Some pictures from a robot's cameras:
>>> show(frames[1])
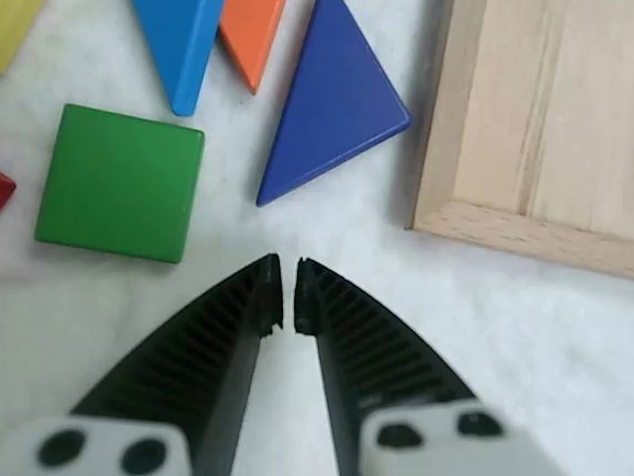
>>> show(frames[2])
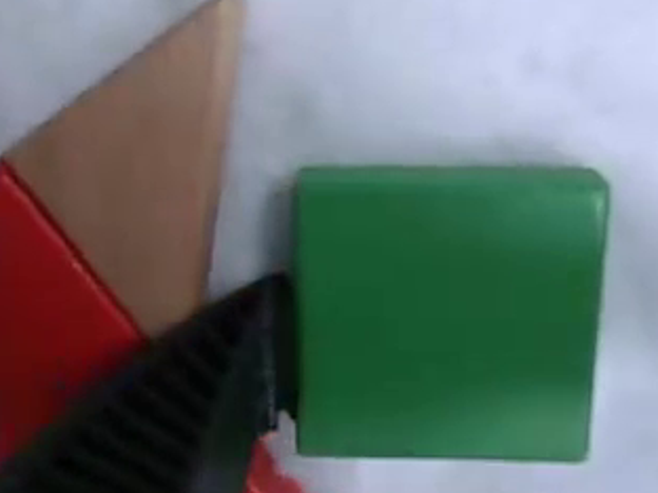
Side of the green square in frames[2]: right.
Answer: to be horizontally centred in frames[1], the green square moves right.
